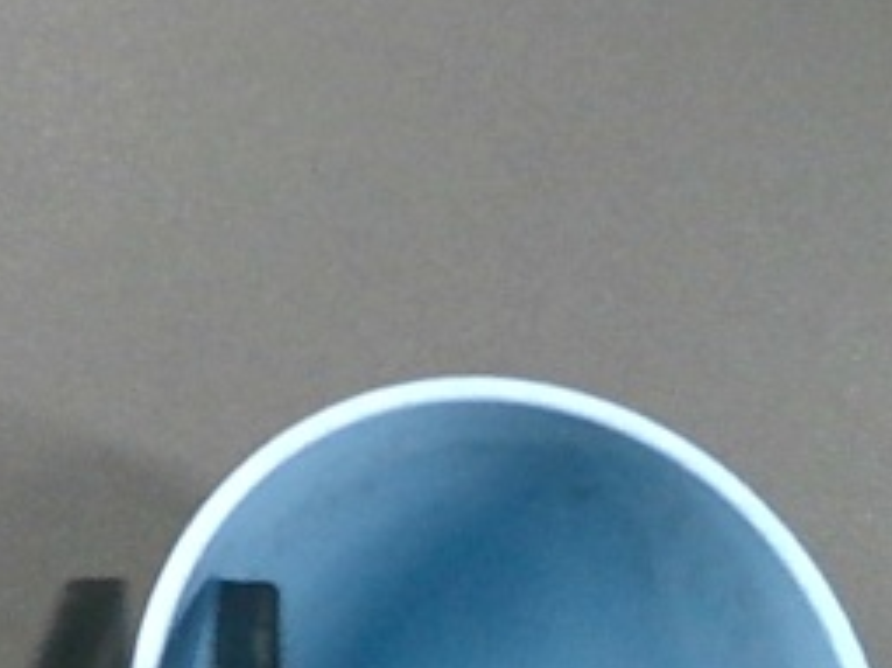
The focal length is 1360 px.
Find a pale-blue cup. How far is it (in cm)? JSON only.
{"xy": [508, 561], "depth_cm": 19.3}
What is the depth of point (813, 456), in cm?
25.1
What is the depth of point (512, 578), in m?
0.195
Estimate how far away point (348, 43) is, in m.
0.268
